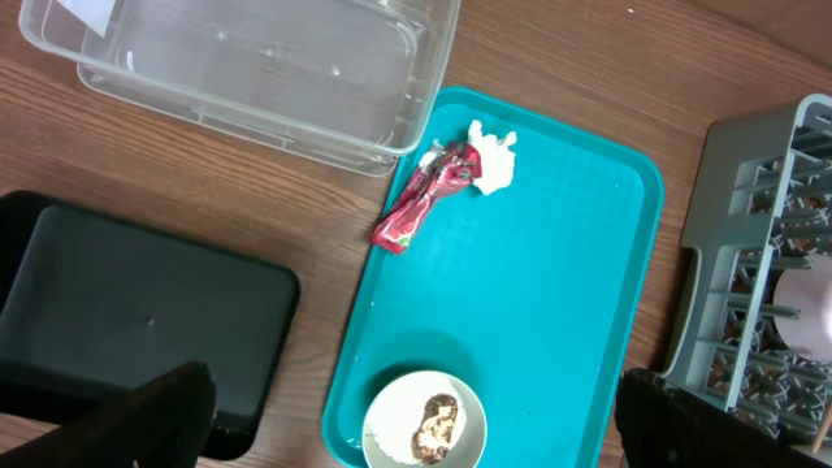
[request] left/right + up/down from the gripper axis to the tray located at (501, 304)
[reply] It's 9.3 centimeters right and 20.1 centimeters down.
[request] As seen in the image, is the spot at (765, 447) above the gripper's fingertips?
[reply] No.
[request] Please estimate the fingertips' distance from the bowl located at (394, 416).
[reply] The bowl located at (394, 416) is 36.5 centimeters away.
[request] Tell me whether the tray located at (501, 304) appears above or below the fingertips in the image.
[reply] In the image, the tray located at (501, 304) is above the fingertips.
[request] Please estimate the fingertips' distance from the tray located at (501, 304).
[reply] The tray located at (501, 304) is 38.5 centimeters away.
